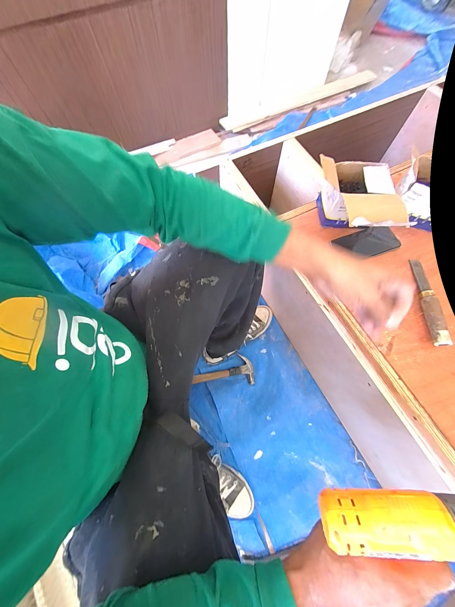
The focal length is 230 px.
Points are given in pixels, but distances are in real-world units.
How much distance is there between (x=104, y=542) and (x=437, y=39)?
2.582 metres

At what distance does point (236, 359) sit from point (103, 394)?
0.525 m

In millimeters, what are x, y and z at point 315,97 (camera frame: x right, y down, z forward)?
(459, -1071, 1185)

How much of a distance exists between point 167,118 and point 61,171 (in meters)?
1.242

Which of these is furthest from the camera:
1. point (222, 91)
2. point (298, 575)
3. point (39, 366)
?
point (222, 91)

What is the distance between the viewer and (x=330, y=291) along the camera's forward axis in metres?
0.319

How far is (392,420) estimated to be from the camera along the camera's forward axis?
458mm

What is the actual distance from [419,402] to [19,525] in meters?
0.572

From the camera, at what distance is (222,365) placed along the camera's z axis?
77.5 cm

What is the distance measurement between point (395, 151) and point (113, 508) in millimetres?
1406

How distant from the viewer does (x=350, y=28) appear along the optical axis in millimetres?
1214

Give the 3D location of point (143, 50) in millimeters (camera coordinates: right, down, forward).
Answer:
(-317, -958, 861)

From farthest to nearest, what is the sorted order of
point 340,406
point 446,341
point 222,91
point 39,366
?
point 222,91 → point 340,406 → point 446,341 → point 39,366

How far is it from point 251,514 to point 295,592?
482mm

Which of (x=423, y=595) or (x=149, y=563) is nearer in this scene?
(x=423, y=595)

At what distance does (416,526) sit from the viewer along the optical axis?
210 millimetres

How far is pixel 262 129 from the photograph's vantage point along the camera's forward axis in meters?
1.162

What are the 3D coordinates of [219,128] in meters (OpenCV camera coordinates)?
(-0.043, -0.897, 1.164)

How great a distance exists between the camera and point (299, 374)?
751 mm

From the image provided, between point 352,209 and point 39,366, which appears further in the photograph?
point 352,209

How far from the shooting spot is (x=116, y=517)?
318 millimetres

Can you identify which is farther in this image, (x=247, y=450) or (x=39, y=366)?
(x=247, y=450)

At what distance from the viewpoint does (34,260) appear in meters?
0.216
